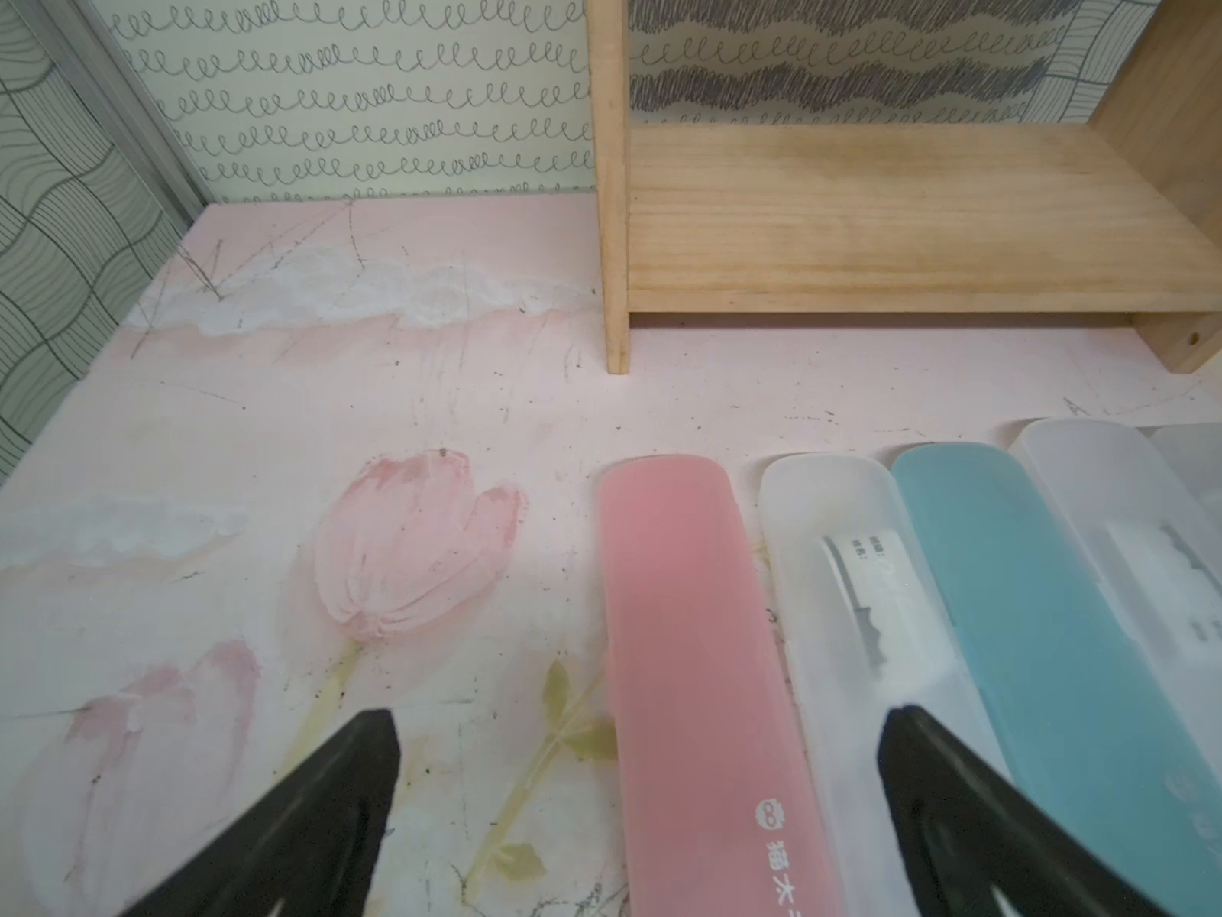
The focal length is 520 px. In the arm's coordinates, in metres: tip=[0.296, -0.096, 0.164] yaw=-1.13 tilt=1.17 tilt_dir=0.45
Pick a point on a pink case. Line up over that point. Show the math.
Pink case: pixel (677, 635)
Where the gripper would land: (645, 827)
Offset right in the image ≈ 0.017 m
Offset up in the image ≈ 0.071 m
Image right, in the arm's axes = (cos(yaw), sin(yaw)) = (cos(-1.13), sin(-1.13)) = (0.427, -0.904)
Image up, in the arm's axes = (-sin(yaw), cos(yaw)) = (0.904, 0.427)
Move = offset right · image right + offset up · image up = 0.017 · (0.427, -0.904) + 0.071 · (0.904, 0.427) = (0.071, 0.015) m
Target = tip + move = (0.296, -0.096) + (0.071, 0.015) = (0.367, -0.081) m
Length of the move = √(0.071² + 0.015²) = 0.073 m
Lined up before the move (within 0.02 m)? 0.073 ≥ 0.02, so no
